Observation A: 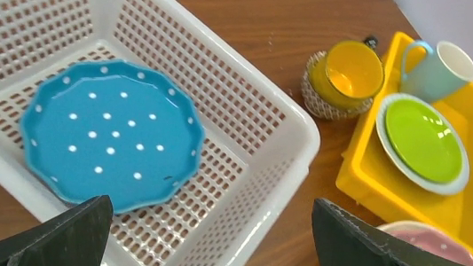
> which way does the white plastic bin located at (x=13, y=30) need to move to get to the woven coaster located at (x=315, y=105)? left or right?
right
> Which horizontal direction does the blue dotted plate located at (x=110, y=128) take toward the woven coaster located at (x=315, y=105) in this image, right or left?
right
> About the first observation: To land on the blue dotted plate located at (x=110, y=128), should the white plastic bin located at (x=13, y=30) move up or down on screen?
down
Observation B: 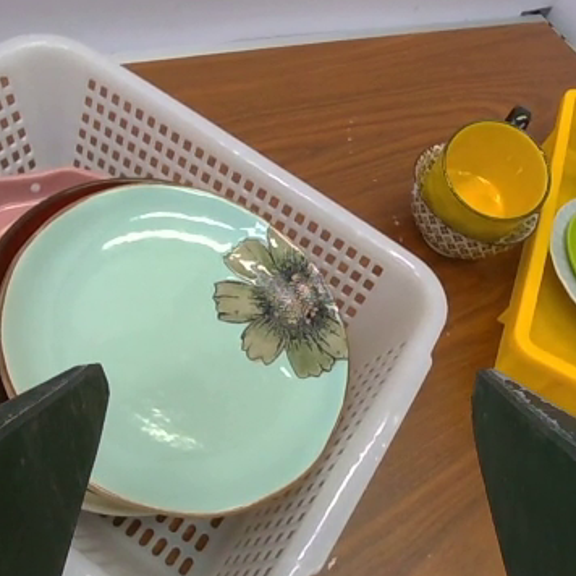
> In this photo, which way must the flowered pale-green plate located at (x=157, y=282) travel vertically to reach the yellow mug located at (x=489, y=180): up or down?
up
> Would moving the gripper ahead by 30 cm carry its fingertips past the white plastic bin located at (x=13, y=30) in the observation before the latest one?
yes
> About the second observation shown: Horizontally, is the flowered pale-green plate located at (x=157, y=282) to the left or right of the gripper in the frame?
left
